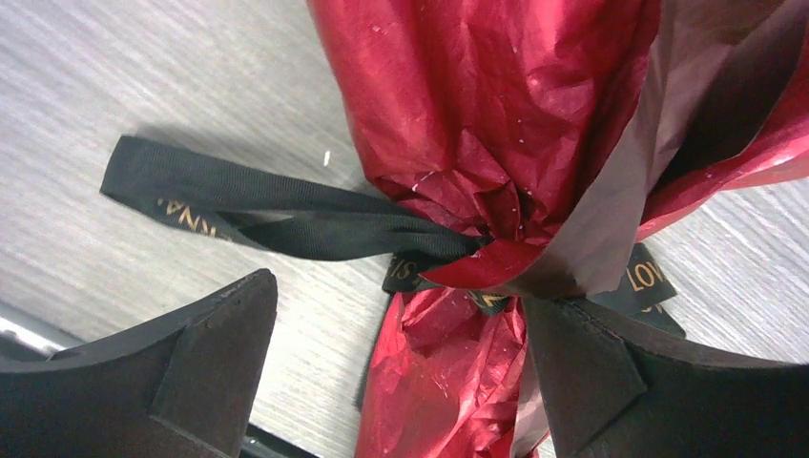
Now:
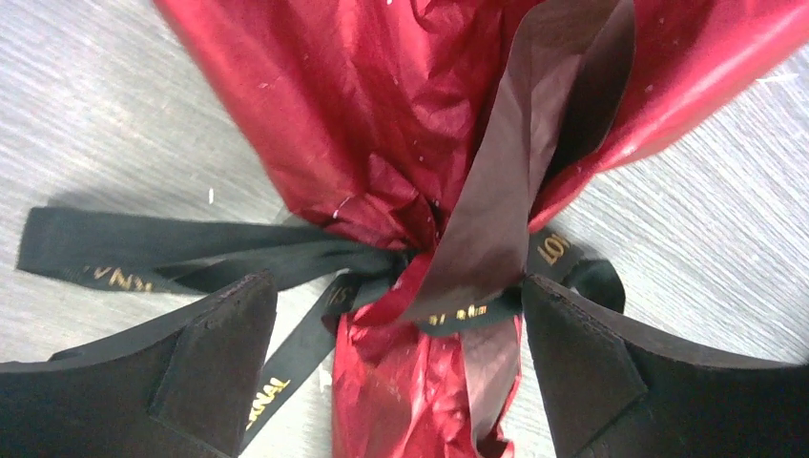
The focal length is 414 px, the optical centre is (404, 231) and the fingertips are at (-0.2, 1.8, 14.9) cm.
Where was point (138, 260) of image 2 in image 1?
[209, 202]
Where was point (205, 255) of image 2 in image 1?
[274, 208]
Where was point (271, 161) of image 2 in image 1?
[361, 117]
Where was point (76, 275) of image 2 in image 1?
[150, 207]
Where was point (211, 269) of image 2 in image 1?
[275, 225]
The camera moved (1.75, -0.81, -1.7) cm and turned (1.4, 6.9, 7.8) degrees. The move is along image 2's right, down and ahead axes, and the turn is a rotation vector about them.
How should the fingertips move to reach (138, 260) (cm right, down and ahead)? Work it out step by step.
In image 1: (209, 202)
Lens distortion: small
Corrected for the turn = (209, 202) rotated by (-1.4, -6.9, -7.8) degrees = (143, 243)
Shift in y = 243 - 260 = -17 px
Pixels from centre = 243 - 231 = 12 px
Depth = (focal length * move down - pixels from centre * move ahead) / shift = (414 * (-0.81) - 12 * (-1.7)) / (-17) = (-335.34 - (-20.4)) / (-17) = -314.94 / (-17) = 18.5 cm
Right of the camera = (x - centre x) * depth / focal length = (138 - 404) * 18.5 / 414 = -11.9 cm
Down from the camera = (y - centre y) * depth / focal length = (260 - 231) * 18.5 / 414 = 1.3 cm
Offset = (right, down, depth) - fingertips = (-11.9, 1.3, 18.5) - (-0.2, 1.8, 14.9) = (-11.7, -0.5, 3.6) cm
Would closing now pinch that exact spot? no
